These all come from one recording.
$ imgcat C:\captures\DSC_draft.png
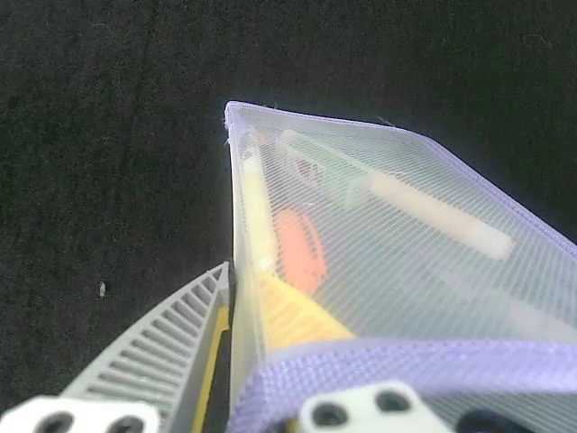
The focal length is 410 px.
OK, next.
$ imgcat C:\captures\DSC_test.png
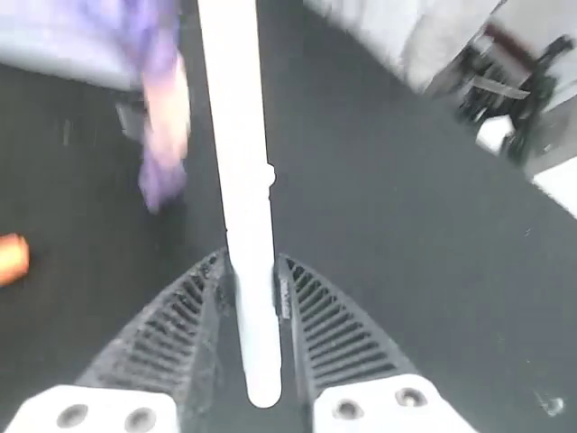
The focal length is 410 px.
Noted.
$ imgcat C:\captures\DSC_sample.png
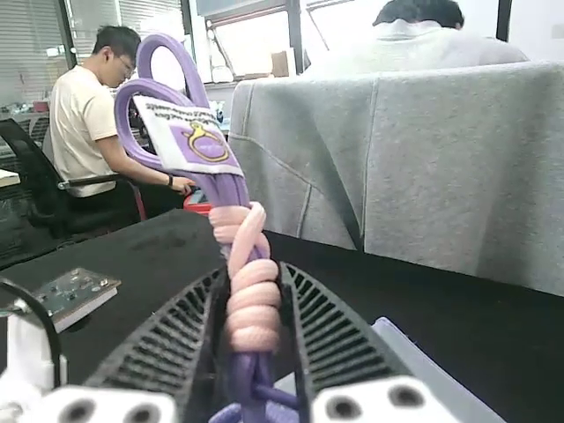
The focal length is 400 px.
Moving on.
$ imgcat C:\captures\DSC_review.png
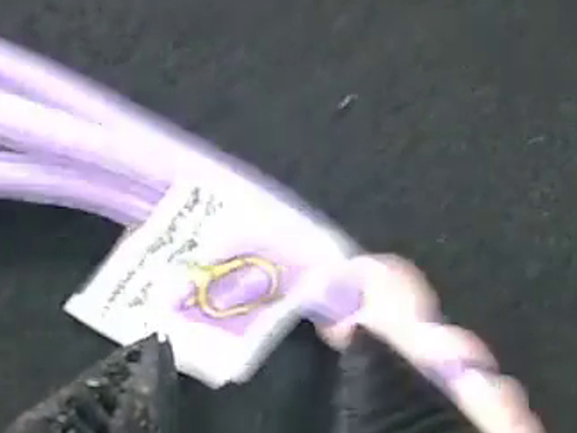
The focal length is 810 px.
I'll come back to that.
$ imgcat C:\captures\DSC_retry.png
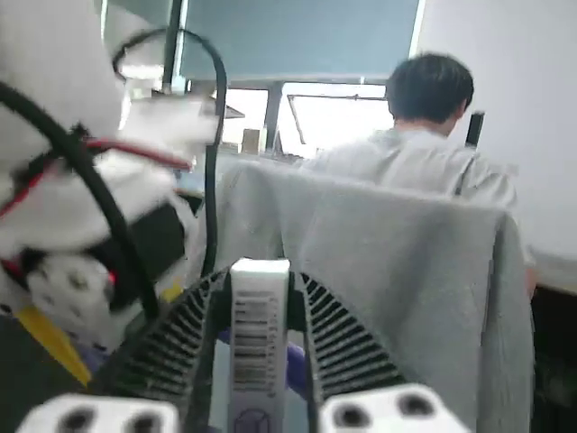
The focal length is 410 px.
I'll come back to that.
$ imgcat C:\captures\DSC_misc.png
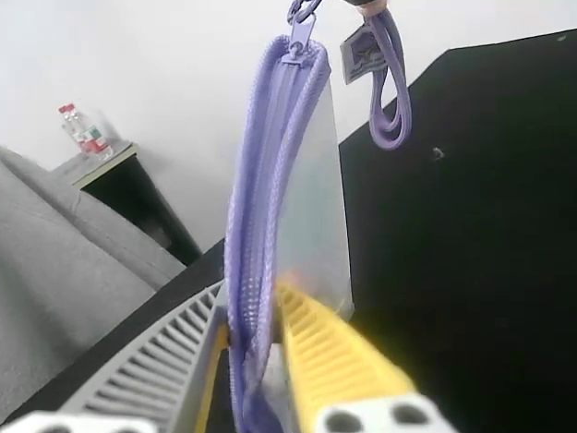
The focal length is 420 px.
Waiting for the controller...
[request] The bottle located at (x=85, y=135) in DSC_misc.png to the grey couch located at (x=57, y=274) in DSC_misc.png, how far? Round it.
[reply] The distance is about 110 cm.
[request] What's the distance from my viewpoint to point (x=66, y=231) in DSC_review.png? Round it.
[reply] Around 12 cm.
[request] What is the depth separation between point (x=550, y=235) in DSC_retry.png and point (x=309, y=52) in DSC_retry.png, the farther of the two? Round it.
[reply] Depth difference is 70 cm.
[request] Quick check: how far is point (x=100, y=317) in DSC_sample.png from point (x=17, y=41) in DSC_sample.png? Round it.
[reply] It's about 329 cm.
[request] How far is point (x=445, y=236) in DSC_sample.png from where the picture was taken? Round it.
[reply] Maybe 48 cm.
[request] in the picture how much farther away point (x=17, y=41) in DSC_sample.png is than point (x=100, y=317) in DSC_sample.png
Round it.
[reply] It's 249 cm farther away.
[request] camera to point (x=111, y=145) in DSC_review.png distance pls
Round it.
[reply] Roughly 12 cm.
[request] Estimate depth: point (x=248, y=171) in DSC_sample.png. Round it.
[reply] Depth: 64 cm.
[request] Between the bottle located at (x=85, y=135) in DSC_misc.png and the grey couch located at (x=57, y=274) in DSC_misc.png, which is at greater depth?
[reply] I'd go with the bottle.
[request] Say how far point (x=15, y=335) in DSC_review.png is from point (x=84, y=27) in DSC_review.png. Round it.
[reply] The distance is about 5 cm.
